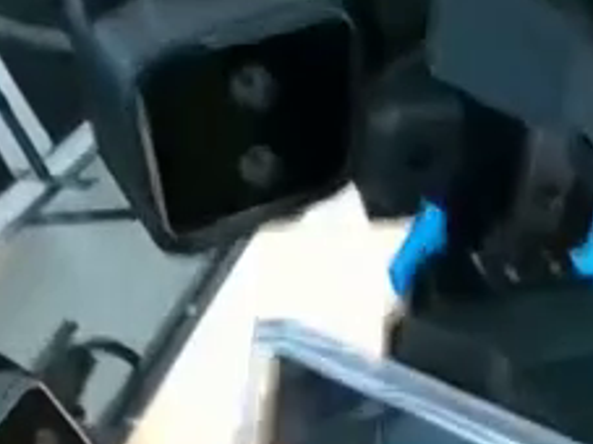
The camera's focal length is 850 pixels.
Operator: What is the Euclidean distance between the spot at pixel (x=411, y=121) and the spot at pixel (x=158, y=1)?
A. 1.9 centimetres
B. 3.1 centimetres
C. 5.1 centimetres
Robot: C
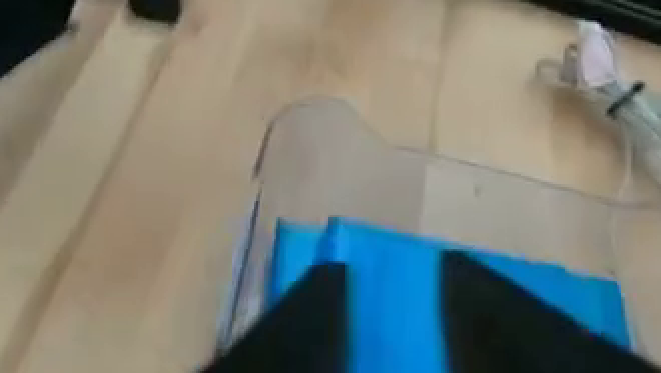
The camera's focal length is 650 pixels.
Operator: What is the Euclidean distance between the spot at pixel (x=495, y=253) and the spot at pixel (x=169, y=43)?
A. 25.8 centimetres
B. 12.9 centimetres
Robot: A
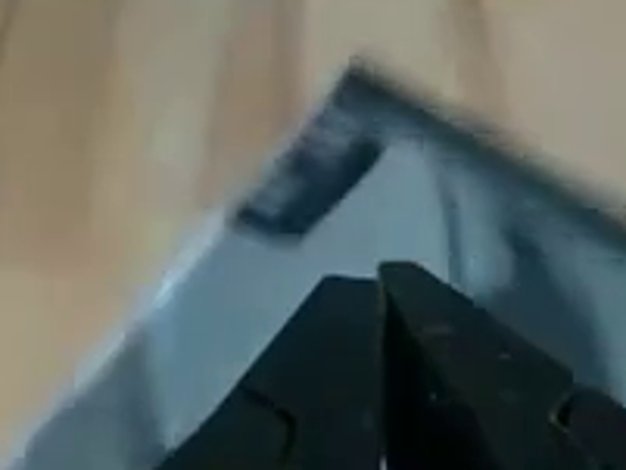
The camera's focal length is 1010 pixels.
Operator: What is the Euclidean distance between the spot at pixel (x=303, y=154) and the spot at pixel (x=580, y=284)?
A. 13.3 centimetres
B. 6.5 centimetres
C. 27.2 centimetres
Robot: B
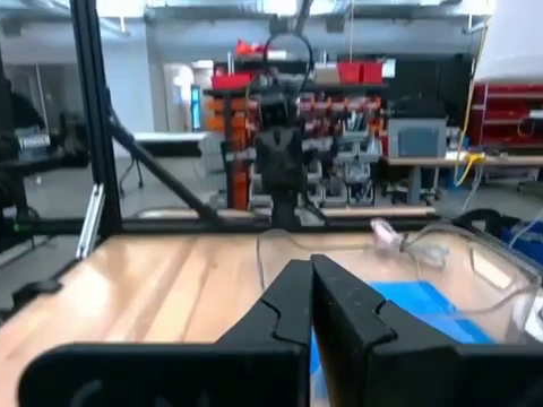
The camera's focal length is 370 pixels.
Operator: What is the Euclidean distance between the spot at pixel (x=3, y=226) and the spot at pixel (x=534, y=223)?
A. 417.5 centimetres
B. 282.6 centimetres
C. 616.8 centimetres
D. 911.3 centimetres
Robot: B
